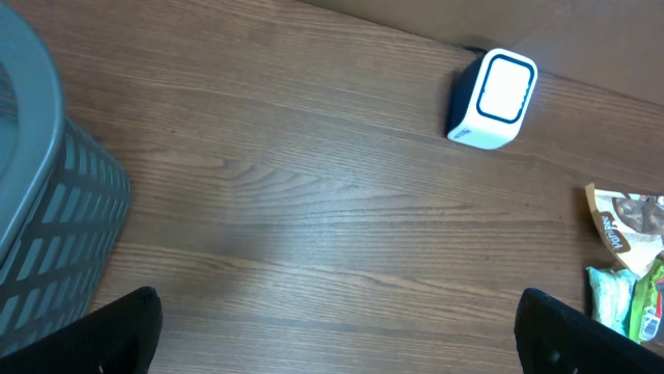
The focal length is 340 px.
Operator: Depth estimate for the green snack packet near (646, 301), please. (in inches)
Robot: 20.6
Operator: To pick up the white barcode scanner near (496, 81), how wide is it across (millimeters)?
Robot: 105
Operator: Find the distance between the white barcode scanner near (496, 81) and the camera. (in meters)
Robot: 0.456
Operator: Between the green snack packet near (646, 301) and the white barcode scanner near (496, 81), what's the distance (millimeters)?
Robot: 426
